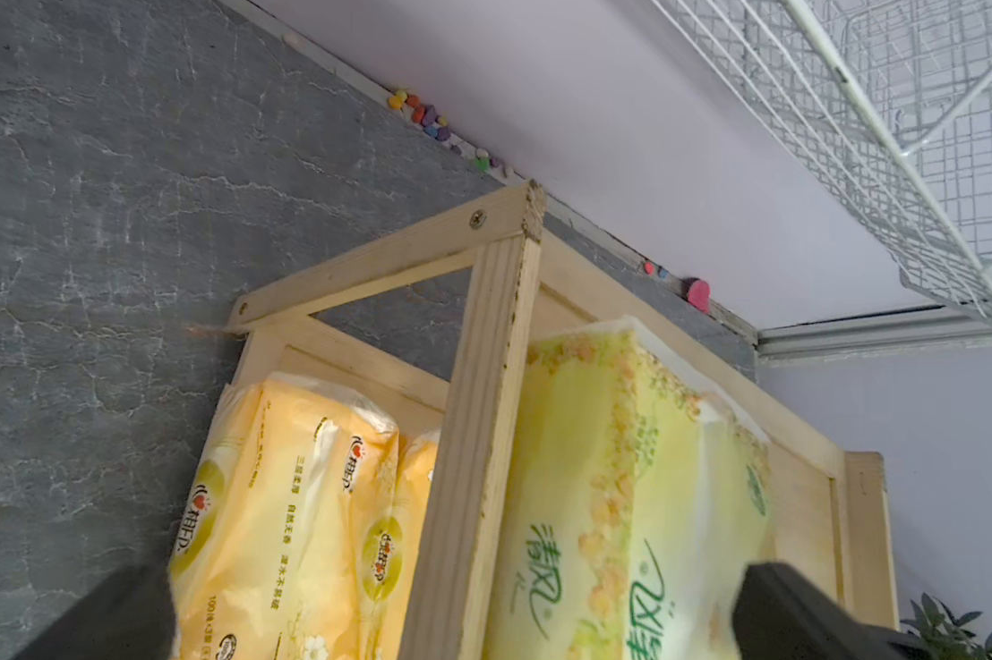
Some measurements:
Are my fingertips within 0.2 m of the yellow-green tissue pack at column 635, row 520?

yes

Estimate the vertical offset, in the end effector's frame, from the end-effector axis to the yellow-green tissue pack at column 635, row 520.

down 0.037 m

